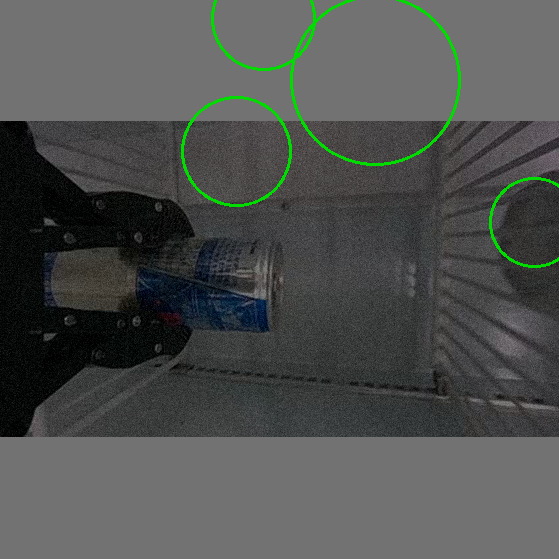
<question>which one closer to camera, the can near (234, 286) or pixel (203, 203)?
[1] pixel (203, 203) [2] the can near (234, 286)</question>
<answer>[2] the can near (234, 286)</answer>
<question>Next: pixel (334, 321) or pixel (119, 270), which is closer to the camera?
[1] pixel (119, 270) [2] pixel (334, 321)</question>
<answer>[1] pixel (119, 270)</answer>
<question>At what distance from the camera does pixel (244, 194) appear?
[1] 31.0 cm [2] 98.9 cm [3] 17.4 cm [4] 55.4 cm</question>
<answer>[1] 31.0 cm</answer>
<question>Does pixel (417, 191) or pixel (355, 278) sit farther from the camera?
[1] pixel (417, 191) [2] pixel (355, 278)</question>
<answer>[2] pixel (355, 278)</answer>
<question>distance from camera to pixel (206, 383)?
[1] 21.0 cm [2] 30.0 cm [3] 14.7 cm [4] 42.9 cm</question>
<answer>[2] 30.0 cm</answer>
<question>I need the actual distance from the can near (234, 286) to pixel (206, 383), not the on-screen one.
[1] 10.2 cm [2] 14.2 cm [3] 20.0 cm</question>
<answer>[3] 20.0 cm</answer>
